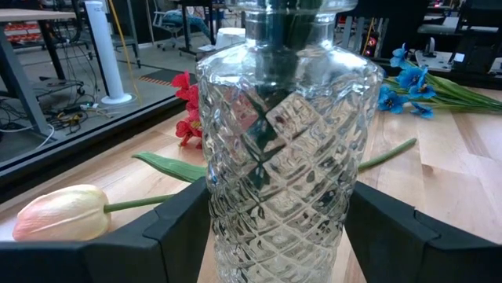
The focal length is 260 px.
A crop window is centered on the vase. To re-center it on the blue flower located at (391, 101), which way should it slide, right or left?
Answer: right
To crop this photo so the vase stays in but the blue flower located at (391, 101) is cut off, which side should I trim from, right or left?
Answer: right
